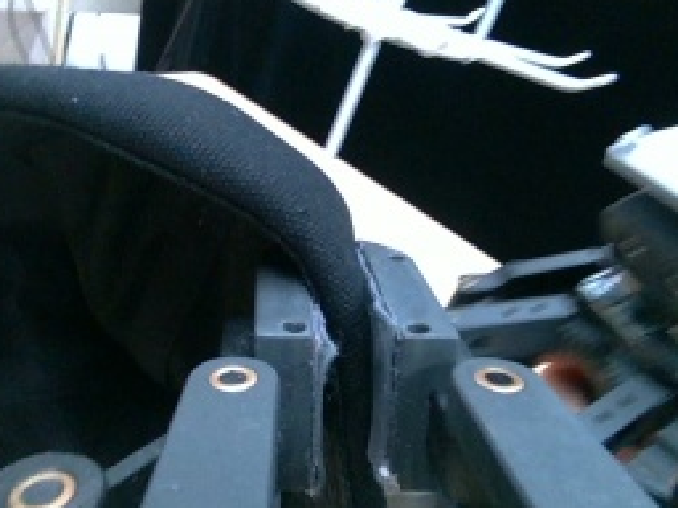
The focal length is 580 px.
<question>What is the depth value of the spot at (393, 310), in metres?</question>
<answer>0.089 m.</answer>
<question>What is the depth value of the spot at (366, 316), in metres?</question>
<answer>0.094 m.</answer>
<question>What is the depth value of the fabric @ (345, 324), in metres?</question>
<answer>0.093 m.</answer>
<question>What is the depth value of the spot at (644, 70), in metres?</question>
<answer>1.097 m.</answer>
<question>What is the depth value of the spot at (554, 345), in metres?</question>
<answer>0.215 m.</answer>
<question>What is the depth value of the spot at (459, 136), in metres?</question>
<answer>1.160 m.</answer>
